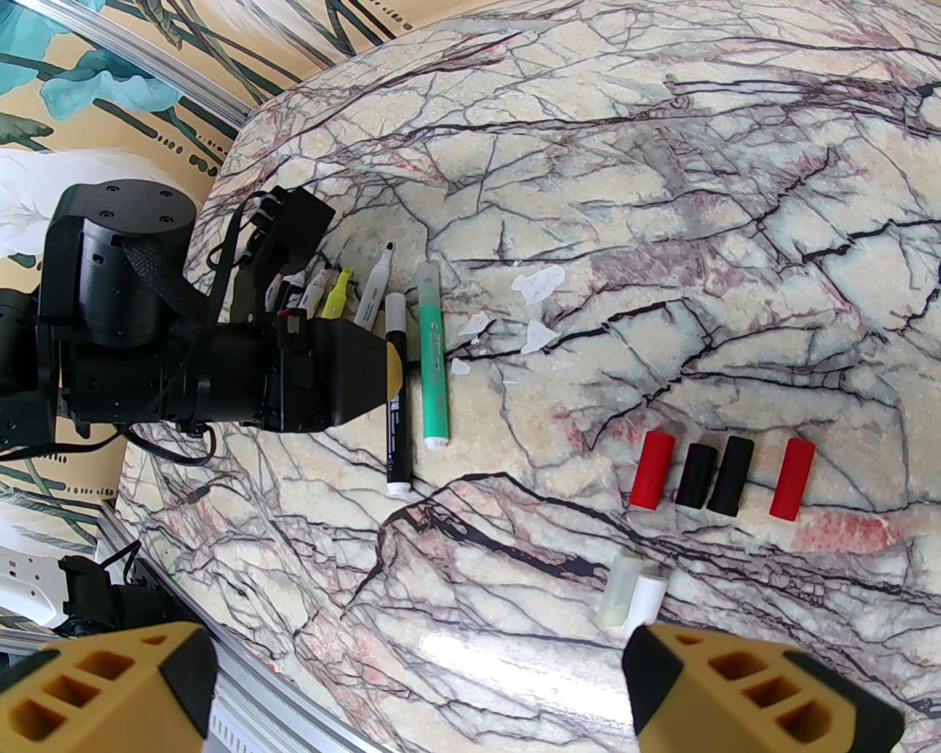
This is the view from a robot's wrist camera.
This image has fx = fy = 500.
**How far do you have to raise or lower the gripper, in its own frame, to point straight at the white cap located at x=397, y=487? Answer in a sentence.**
The TCP, moving up or down in the end effector's frame to center on the white cap located at x=397, y=487, needs to go 11.8 centimeters down.

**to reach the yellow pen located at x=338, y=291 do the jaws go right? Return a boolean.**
false

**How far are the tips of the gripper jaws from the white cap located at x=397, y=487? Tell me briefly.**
Roughly 22.3 centimeters.

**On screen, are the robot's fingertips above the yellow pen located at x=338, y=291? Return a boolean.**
False.

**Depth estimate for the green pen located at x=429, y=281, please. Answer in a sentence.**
I'd estimate 34.6 centimeters.

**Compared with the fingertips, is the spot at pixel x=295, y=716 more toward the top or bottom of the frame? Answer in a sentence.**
The spot at pixel x=295, y=716 is nearer the bottom of the frame than the fingertips.

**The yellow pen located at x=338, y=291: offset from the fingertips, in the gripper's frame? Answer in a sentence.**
Go 7.3 centimeters to the left, 3.3 centimeters down and 33.3 centimeters forward.

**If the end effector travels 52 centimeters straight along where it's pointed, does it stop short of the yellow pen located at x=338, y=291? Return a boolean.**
false

